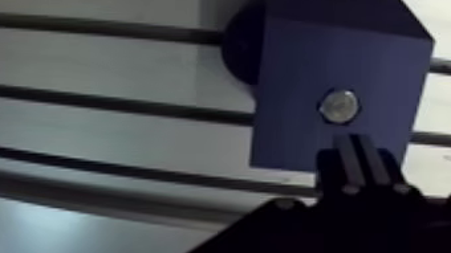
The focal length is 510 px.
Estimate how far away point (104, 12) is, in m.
0.280
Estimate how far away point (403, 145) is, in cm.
23.4
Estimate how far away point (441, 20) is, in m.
0.278
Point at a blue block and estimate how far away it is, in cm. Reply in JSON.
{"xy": [348, 43], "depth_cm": 21.3}
